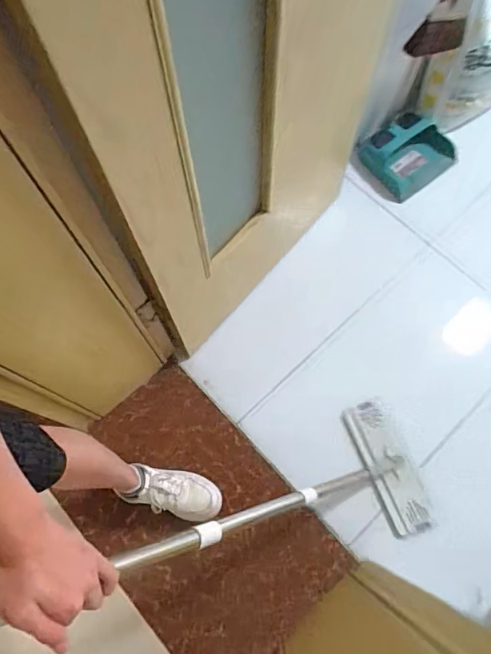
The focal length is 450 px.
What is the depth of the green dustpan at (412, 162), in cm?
135.9
